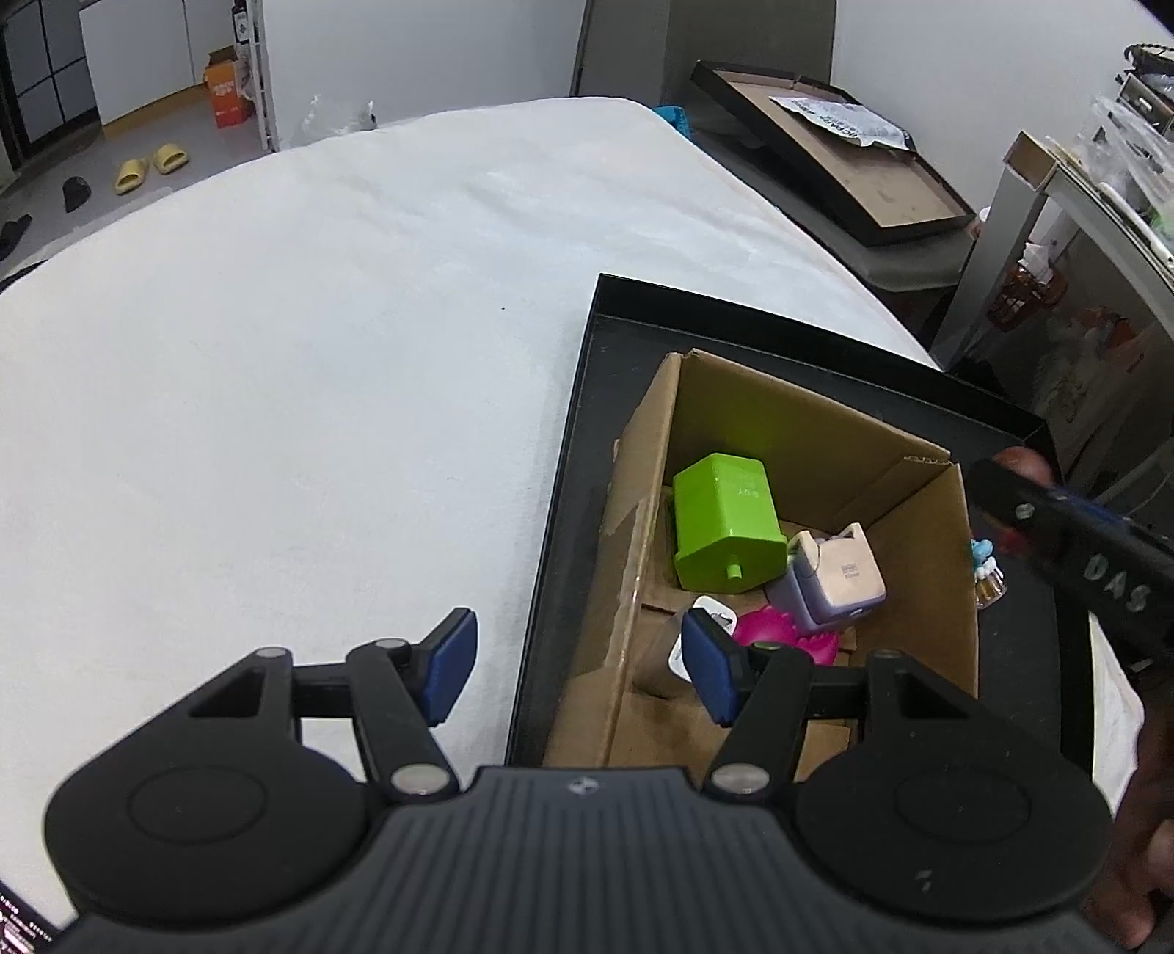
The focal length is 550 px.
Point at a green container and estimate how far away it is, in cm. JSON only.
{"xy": [731, 544], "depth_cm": 22.6}
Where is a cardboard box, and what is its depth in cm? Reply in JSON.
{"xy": [837, 465], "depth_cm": 24.4}
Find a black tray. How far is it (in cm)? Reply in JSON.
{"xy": [1033, 637], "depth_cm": 28.9}
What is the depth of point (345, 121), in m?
1.051
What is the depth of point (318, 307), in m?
0.334
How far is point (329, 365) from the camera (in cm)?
31.0
